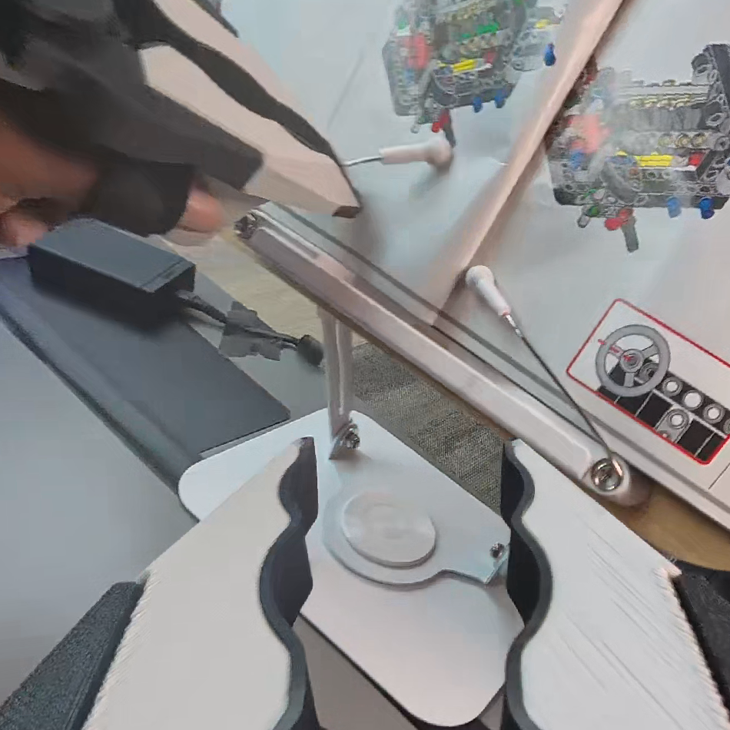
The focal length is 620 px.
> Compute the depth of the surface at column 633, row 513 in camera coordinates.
22.3cm or so.
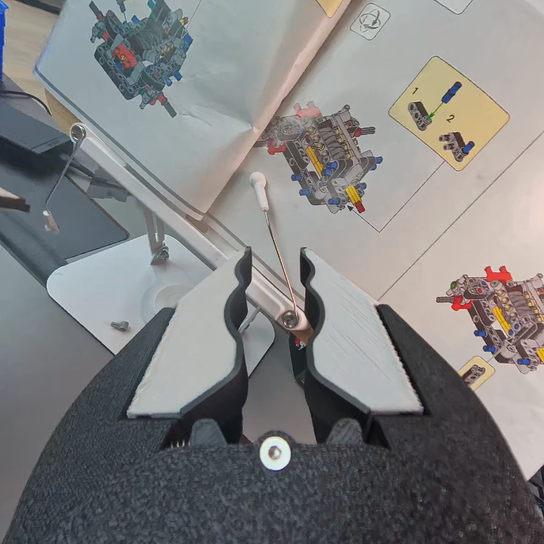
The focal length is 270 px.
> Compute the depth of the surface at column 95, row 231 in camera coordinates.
34.6cm or so.
